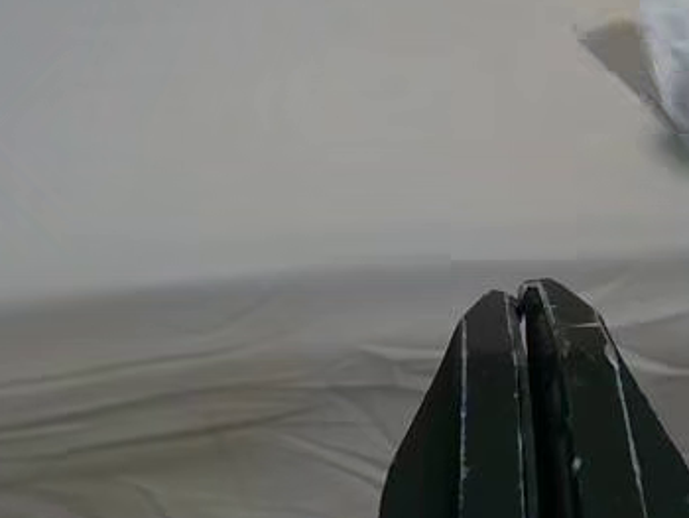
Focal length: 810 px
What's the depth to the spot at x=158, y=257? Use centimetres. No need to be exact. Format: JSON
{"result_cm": 29}
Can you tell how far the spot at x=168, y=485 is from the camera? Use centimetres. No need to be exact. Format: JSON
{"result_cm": 34}
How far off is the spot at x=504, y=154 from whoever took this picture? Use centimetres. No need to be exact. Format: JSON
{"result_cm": 31}
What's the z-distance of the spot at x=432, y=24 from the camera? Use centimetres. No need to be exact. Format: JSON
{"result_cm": 35}
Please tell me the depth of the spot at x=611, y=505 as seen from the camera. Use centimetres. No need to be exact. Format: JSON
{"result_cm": 7}
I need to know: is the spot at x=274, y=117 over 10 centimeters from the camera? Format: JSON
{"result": true}
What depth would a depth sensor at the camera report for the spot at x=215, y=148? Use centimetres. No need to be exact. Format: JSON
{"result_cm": 31}
